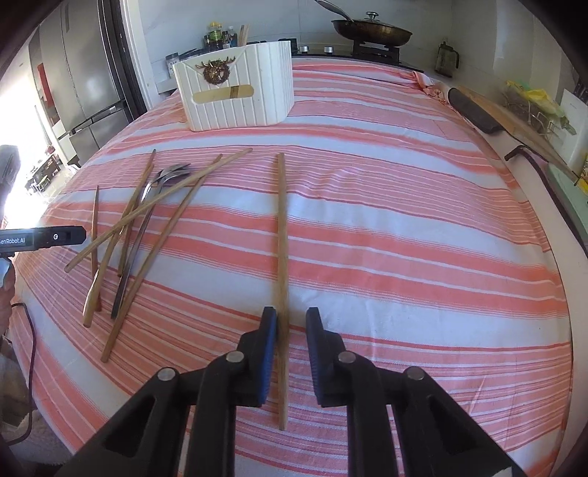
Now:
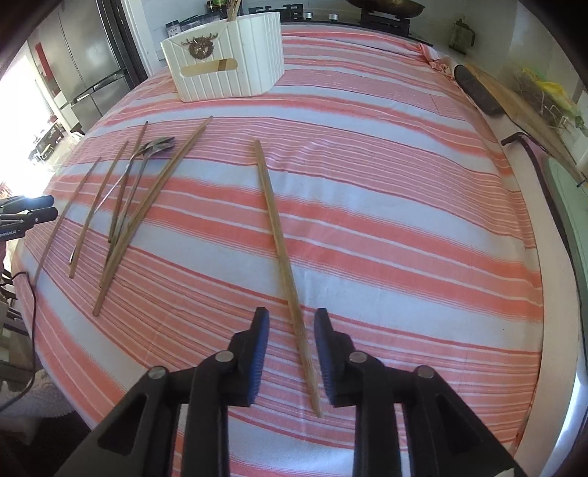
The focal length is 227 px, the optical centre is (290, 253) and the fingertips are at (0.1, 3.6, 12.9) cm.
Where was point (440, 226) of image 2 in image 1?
[473, 243]
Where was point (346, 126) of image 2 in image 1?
[371, 154]
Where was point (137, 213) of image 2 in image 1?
[155, 244]
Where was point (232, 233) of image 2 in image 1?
[268, 264]
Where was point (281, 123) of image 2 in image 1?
[307, 151]
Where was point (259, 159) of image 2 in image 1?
[291, 187]
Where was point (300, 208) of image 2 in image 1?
[345, 235]
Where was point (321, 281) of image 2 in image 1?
[383, 309]
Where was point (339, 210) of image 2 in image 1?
[385, 236]
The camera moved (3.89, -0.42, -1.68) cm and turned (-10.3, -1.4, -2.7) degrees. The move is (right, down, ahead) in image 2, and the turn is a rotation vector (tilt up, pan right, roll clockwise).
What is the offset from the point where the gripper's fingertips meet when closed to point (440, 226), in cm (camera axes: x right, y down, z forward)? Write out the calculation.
Same point in image 1: (473, 243)
Lens distortion: too large to triangulate
Depth ≈ 15.9 cm
Right of the camera ≈ 12.6 cm
Down from the camera ≈ -2.3 cm
Offset = (right, down, depth) - fingertips = (12.6, -2.3, 15.9) - (0.1, 3.6, 12.9) = (12.5, -5.9, 3.0) cm
Between the fingers? no
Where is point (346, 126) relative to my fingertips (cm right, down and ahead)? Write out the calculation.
Same point in image 1: (371, 154)
Lens distortion: too large to triangulate
Depth ≈ 21.7 cm
Right of the camera ≈ 6.2 cm
Down from the camera ≈ -14.1 cm
Offset = (right, down, depth) - fingertips = (6.2, -14.1, 21.7) - (0.1, 3.6, 12.9) = (6.1, -17.7, 8.8) cm
Between the fingers? no
